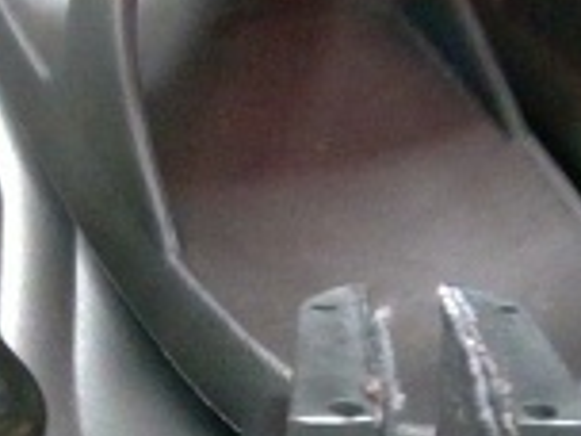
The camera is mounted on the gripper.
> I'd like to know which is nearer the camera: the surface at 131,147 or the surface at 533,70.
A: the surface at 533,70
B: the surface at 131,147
B
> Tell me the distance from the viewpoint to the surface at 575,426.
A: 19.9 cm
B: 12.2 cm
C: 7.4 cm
C
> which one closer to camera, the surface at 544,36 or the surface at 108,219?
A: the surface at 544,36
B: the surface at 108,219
B
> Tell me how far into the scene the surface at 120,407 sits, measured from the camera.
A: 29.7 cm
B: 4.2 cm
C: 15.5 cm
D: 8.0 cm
C
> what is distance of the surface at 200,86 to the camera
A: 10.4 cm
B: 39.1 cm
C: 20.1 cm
C
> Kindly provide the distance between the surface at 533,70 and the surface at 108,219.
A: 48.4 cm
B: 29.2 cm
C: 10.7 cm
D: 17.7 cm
C
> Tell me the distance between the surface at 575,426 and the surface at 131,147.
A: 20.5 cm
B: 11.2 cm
B
